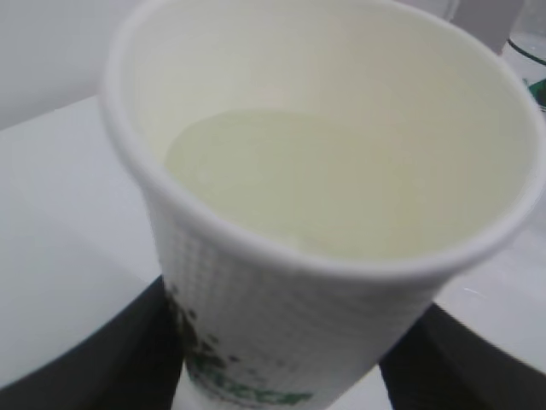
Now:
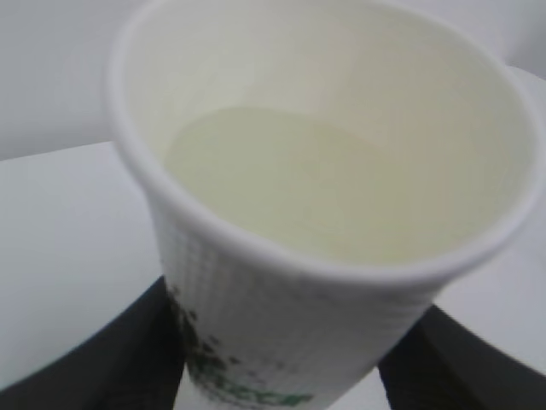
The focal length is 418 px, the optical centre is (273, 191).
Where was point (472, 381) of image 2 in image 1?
on the gripper
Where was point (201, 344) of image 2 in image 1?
on the gripper
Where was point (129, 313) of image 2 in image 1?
on the gripper
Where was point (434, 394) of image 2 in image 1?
on the gripper
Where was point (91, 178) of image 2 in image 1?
out of view
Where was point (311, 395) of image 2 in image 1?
moved
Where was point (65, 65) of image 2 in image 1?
out of view
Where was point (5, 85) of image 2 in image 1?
out of view
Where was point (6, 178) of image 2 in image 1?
out of view
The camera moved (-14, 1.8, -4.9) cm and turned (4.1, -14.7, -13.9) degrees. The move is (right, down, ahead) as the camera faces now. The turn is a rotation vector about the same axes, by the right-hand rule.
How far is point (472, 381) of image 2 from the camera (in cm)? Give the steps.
Match in image 1: it moves with the camera, so can't triangulate
Depth by eye ≈ 6.8 cm
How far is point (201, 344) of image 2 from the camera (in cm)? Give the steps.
Match in image 1: it moves with the camera, so can't triangulate
Depth by eye ≈ 9.0 cm
